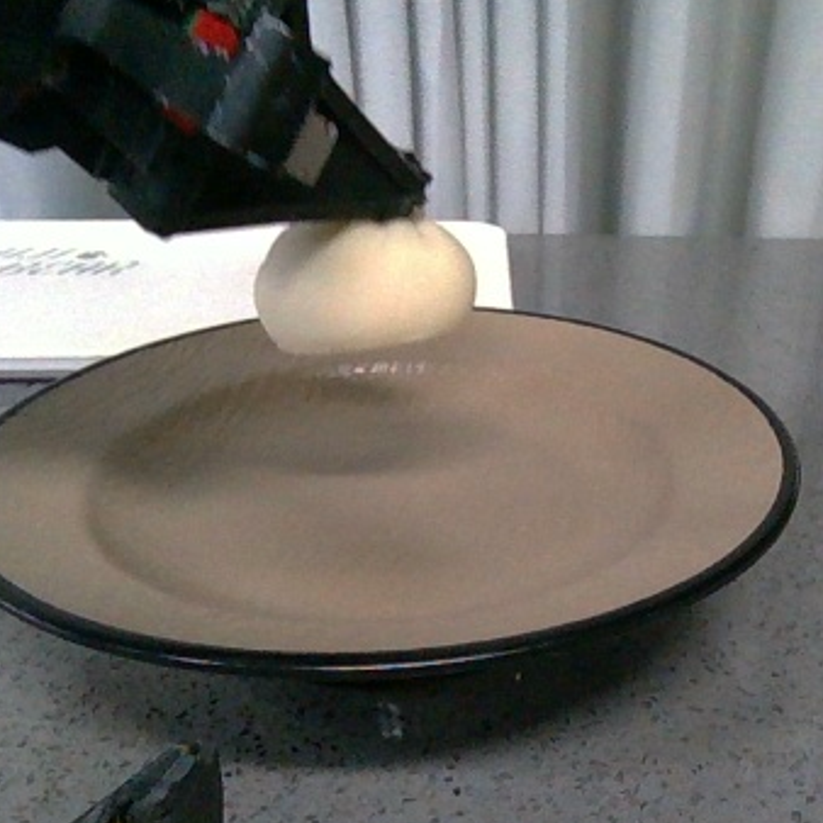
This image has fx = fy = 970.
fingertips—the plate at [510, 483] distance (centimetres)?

20.6 cm

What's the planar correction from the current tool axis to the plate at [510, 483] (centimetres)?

1.0 cm left; 6.2 cm down

